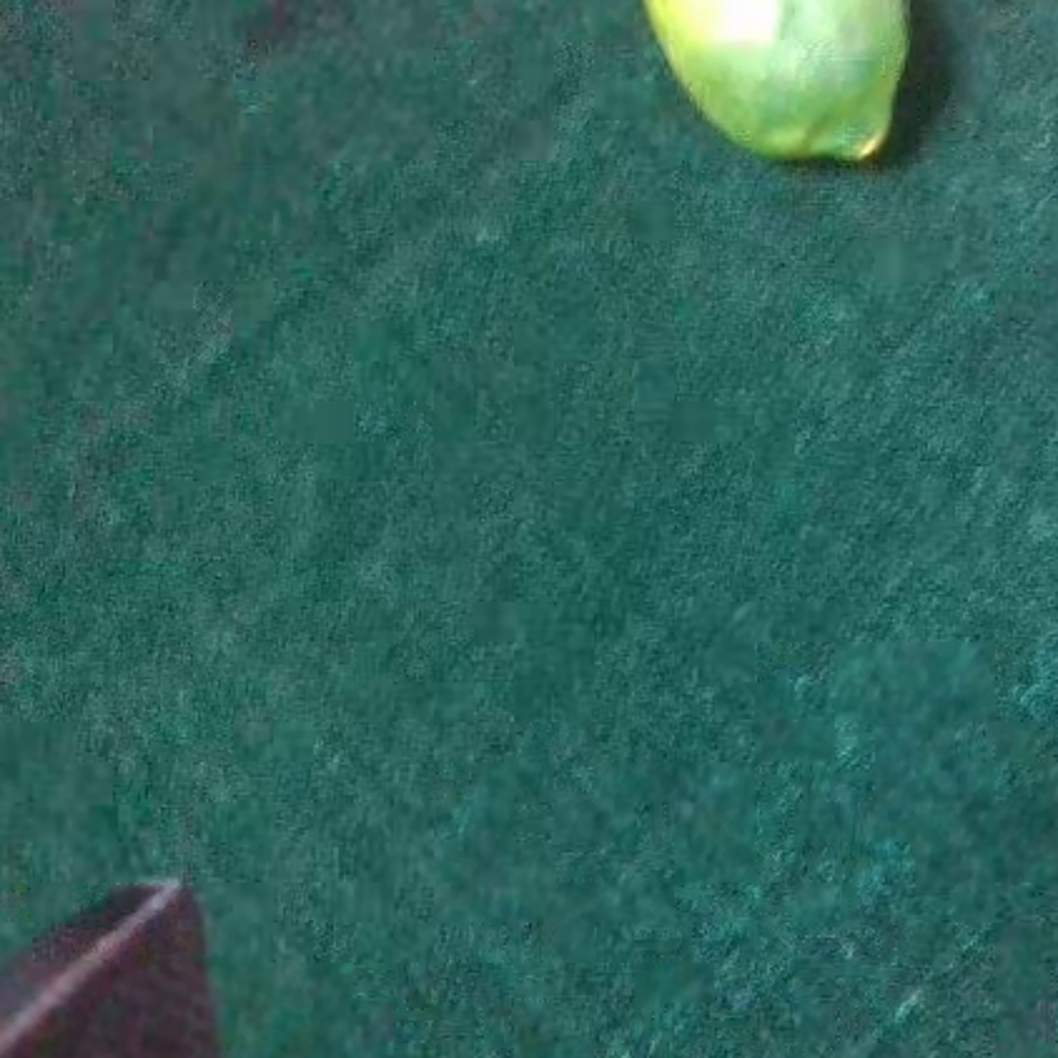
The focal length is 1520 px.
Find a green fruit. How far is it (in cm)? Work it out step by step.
Location: (783, 63)
Edge pixels: (678, 81), (898, 81)
Apparent size = 898 - 678 = 220 px
Real size ≈ 6.0 cm
Distance = focal length × real size / apparent size = 1520 × 6.0 / 220 = 41.5 cm
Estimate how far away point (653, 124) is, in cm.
43.9
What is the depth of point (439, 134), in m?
0.441
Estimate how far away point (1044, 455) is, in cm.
42.0
